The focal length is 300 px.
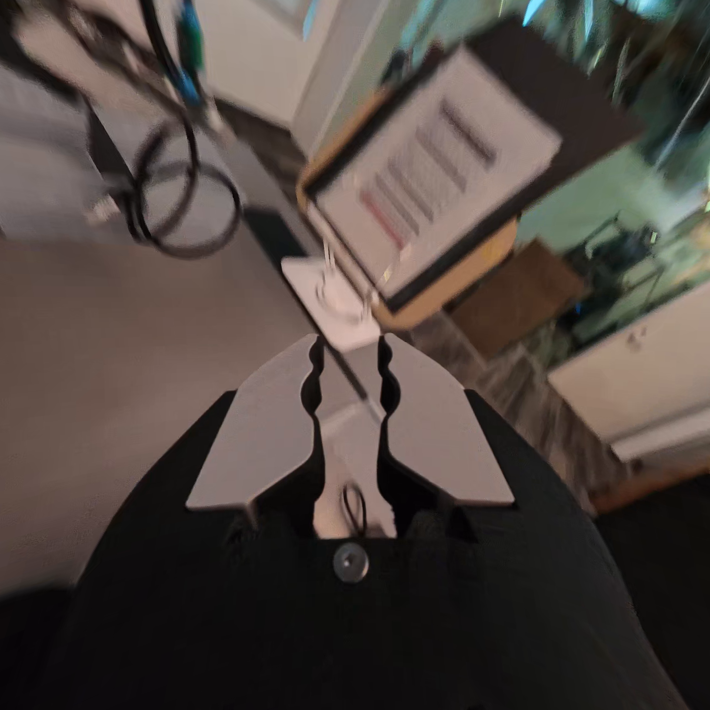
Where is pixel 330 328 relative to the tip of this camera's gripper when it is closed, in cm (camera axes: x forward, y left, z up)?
(44.4, 4.8, 4.6)

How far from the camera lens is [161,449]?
0.317 metres

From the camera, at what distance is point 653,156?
15.266 ft

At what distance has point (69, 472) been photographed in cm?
26.6

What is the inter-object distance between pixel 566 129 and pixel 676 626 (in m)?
0.936

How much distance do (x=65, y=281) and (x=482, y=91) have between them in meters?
0.591

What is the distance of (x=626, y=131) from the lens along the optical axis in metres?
0.411

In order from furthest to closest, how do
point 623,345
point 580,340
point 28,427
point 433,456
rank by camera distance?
point 580,340
point 623,345
point 28,427
point 433,456

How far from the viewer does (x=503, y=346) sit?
8.631 ft

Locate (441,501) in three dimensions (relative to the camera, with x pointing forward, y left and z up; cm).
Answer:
(6.4, -1.9, -3.2)

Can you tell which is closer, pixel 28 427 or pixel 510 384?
pixel 28 427

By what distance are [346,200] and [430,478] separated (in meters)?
0.518

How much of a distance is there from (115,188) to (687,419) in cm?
441.4

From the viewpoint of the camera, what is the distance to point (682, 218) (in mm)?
4472

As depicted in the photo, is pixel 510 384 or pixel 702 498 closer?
pixel 702 498

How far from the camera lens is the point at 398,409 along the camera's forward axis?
3.44 inches

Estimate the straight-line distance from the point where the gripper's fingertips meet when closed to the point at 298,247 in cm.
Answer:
60.8

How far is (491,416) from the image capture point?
0.277 ft

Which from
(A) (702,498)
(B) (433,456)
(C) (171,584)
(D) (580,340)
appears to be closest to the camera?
(C) (171,584)

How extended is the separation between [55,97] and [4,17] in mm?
409

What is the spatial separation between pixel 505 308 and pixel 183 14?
2742mm

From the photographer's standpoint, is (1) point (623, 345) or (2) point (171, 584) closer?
(2) point (171, 584)

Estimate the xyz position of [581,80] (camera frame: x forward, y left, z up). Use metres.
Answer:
(0.424, -0.323, 0.391)

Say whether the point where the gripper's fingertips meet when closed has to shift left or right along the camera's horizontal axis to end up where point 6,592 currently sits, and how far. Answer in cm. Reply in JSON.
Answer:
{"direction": "left", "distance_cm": 24.8}

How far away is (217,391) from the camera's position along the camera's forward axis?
15.24 inches

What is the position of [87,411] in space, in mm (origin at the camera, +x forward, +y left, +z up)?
(298, 268, -56)

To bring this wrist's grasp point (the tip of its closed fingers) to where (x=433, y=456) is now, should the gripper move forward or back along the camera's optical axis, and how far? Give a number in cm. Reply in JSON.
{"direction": "back", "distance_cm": 7.2}
